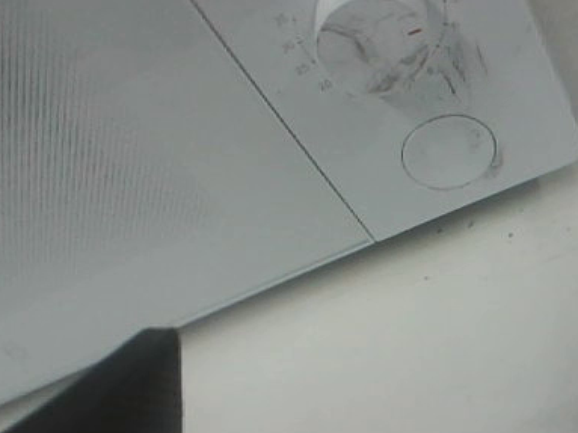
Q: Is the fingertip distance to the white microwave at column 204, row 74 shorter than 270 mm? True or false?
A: True
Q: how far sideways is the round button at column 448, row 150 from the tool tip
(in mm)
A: Maybe 25 mm to the right.
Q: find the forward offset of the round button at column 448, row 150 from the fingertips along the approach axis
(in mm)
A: About 167 mm along the axis.
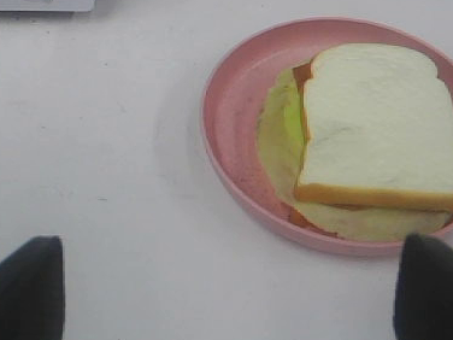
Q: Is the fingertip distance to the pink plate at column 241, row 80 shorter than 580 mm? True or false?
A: True
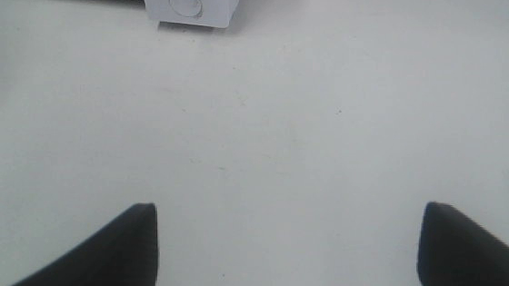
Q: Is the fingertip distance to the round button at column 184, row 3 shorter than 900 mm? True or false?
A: True
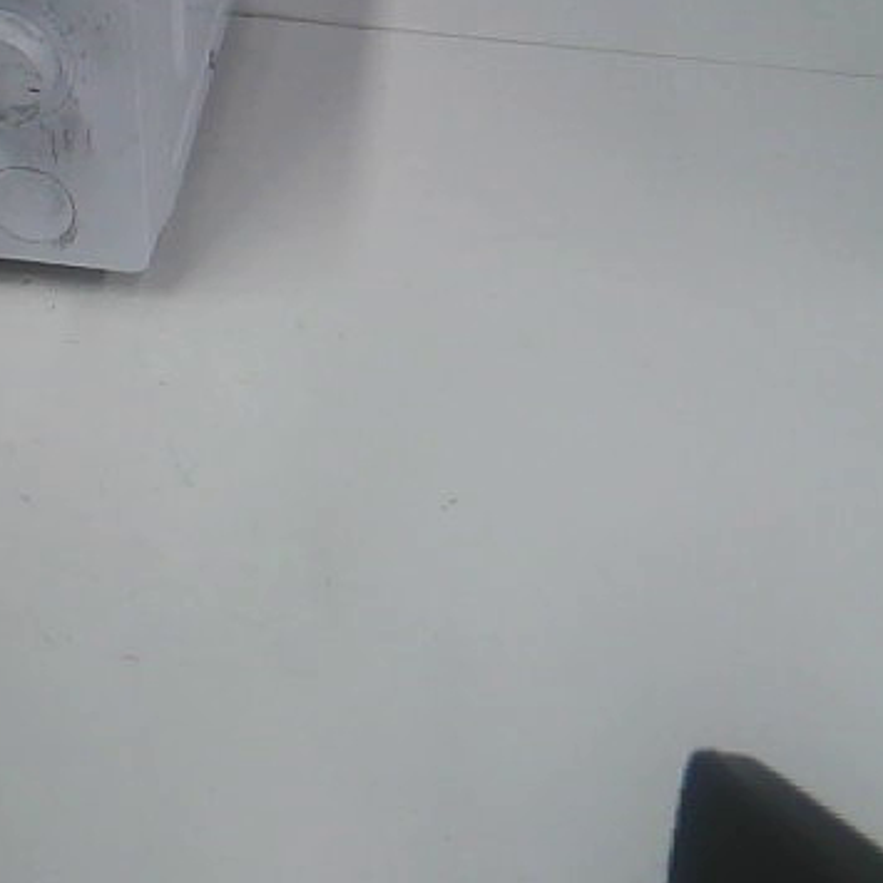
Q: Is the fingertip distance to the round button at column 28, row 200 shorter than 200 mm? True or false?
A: False
